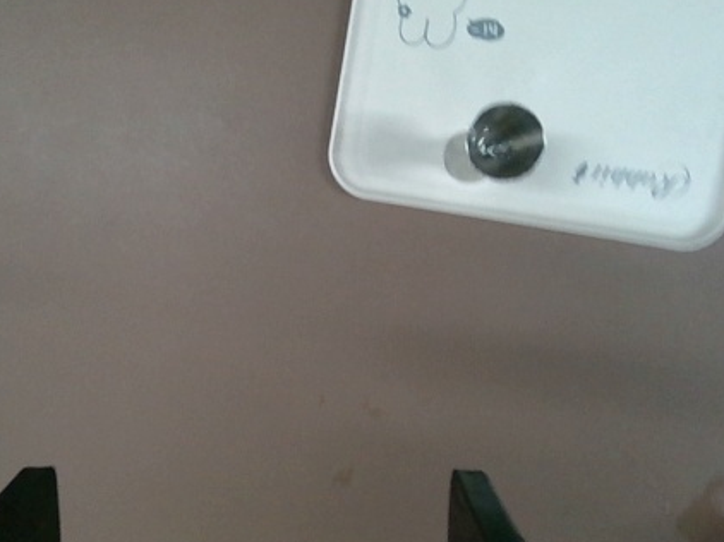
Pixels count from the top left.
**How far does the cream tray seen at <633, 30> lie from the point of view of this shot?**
51.8 cm

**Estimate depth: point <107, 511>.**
54.8 cm

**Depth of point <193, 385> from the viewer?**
53.8 cm

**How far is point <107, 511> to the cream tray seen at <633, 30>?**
57.2 cm

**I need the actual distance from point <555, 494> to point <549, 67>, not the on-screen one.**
34.1 cm

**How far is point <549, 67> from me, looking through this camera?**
51.9 cm

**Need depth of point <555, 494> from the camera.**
56.2 cm

